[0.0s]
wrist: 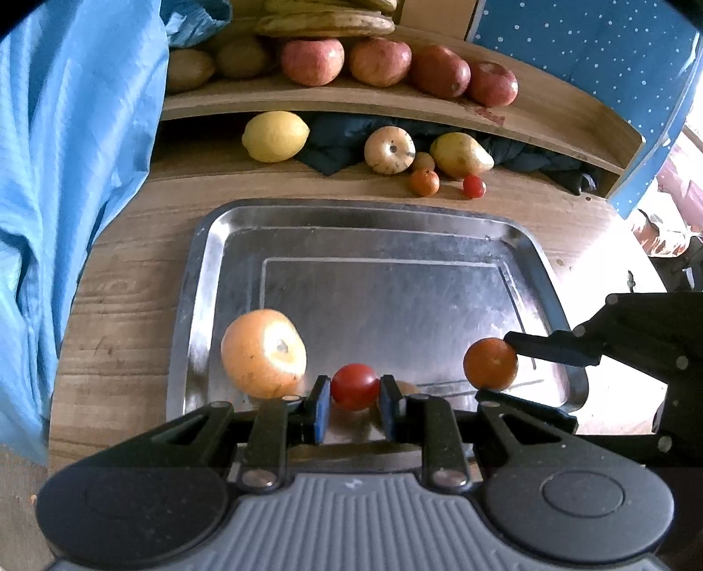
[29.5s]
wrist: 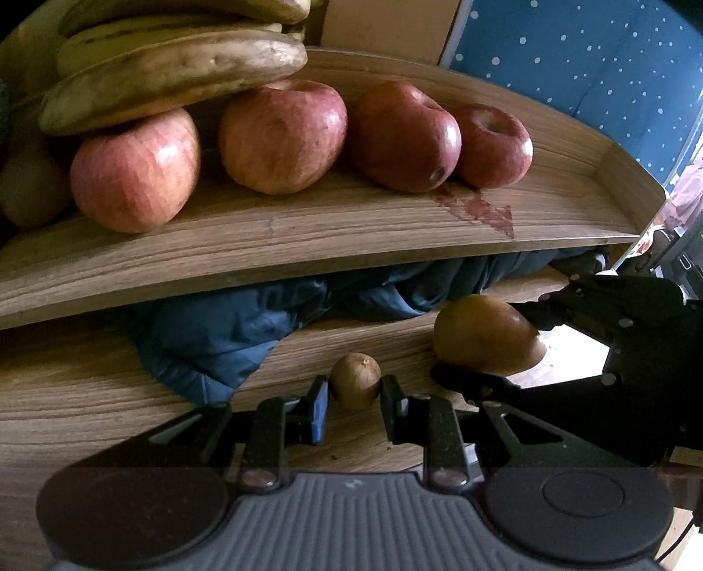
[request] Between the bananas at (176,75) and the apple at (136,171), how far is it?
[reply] 40 mm
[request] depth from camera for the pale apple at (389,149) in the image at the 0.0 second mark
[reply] 283 mm
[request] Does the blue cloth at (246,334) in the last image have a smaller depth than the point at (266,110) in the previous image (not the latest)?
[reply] yes
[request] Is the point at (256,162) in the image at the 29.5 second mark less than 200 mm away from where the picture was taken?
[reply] yes
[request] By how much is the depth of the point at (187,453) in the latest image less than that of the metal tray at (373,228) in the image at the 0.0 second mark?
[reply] 200 mm
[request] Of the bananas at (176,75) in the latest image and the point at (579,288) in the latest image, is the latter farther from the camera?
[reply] yes
